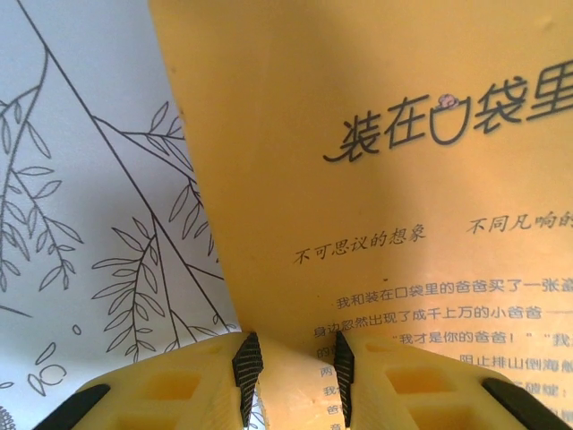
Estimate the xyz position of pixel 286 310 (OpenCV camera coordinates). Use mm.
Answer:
(-1, 24, 88)

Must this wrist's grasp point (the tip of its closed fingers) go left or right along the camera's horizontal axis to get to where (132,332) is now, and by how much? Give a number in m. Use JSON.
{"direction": "left", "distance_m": 0.043}

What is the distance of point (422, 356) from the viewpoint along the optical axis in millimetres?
72

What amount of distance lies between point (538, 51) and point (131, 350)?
11.7 centimetres

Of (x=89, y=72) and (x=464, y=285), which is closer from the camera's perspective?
(x=89, y=72)

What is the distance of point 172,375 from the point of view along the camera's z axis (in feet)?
0.23

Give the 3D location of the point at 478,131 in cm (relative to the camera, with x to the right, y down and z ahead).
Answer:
(4.1, -1.8, 7.5)

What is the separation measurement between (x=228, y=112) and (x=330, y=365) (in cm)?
6.9

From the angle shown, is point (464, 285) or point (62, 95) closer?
point (62, 95)

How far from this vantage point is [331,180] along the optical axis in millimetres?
77

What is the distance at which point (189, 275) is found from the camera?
9.0cm

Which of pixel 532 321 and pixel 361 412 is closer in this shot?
pixel 361 412

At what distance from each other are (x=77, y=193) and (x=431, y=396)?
0.08 m

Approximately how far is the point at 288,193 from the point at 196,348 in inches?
1.58

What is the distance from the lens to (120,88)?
7.2cm

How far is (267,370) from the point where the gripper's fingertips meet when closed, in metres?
0.01

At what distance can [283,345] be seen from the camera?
0.09 metres

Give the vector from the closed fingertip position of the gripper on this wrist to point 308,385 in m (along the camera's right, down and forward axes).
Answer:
(0.003, 0.012, 0.000)

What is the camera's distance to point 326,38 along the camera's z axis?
0.219 ft

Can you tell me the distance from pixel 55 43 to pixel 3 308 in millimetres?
59

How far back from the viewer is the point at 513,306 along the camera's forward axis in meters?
0.09

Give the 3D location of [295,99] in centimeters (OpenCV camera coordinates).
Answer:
(0.1, -2.4, 7.1)

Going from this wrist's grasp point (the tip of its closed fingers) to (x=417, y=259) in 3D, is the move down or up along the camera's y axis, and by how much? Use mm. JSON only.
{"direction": "up", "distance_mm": 23}

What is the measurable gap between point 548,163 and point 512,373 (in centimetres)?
6.0

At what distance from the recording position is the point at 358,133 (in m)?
0.07
